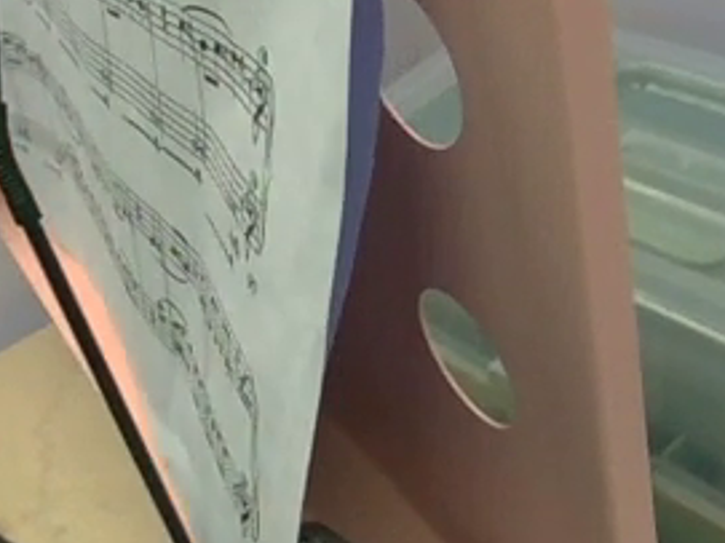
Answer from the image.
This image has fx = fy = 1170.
Give me the range from the camera to the surface at (718, 399). [millimeters] Roughly is fine.
Answer:
585 millimeters.
Quick one: depth of the surface at (333, 60) in millimeters? Roughly is fine.
Answer:
122 millimeters.
How far from the camera would you say the surface at (330, 140) is in millimeters? Roughly is fine.
Answer:
124 millimeters.
How far away does the surface at (30, 477) sit from the point where this was shot in millimeters? Roughly is fine.
Answer:
861 millimeters.
